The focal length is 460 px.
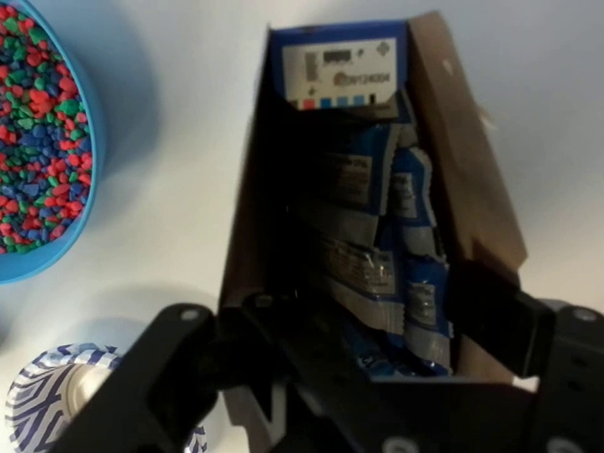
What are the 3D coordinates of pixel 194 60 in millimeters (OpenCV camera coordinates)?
(-65, -99, 275)

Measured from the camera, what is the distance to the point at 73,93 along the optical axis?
26.0cm

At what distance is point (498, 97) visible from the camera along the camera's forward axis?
26.5 cm

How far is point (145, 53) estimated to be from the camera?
0.906ft

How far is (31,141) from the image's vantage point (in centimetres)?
26.7

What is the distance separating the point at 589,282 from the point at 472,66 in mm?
152

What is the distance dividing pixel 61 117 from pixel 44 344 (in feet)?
0.629

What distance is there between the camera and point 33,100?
0.259 m

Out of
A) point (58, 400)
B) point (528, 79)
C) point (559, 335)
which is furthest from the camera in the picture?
point (58, 400)

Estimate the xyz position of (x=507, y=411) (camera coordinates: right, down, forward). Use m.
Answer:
(0.038, 0.035, 0.088)

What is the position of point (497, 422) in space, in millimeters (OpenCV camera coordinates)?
(36, 36, 86)

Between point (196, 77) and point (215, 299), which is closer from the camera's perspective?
point (196, 77)

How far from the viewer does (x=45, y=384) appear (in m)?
0.336

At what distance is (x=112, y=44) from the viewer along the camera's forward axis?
0.276 metres

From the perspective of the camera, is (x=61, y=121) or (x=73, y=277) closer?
(x=61, y=121)

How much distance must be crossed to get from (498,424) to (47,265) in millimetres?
245

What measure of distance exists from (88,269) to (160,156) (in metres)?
0.104

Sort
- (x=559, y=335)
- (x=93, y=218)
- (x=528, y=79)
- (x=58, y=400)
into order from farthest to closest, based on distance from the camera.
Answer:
1. (x=58, y=400)
2. (x=93, y=218)
3. (x=528, y=79)
4. (x=559, y=335)

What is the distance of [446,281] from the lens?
0.159 meters

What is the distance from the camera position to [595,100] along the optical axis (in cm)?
26.0

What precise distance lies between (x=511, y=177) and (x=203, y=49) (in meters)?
0.197

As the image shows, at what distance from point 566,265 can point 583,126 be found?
84mm
